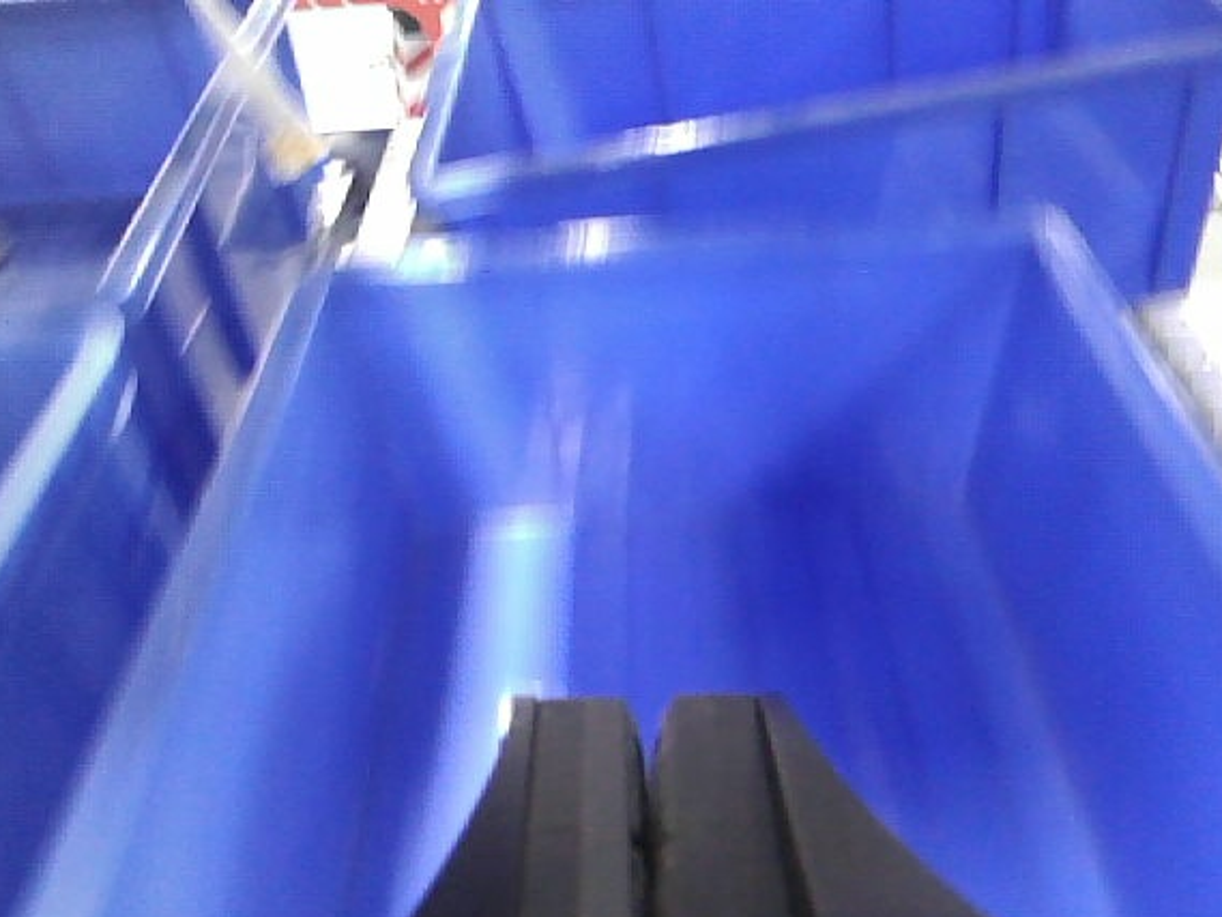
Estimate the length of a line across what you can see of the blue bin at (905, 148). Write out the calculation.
Actual size ≈ 45.7 cm
Edges: (422, 148), (1218, 148)
Size in the image = 1218 - 422 = 796 px
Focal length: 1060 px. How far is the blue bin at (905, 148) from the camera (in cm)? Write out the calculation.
Depth = focal length × actual size / size in the image = 1060 × 45.7 / 796 = 60.9 cm
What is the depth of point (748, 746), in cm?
10.3
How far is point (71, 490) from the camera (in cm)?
41.2
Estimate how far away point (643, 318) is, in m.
0.517
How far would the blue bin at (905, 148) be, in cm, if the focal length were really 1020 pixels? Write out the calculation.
Depth = focal length × actual size / size in the image = 1020 × 45.7 / 796 = 58.6 cm
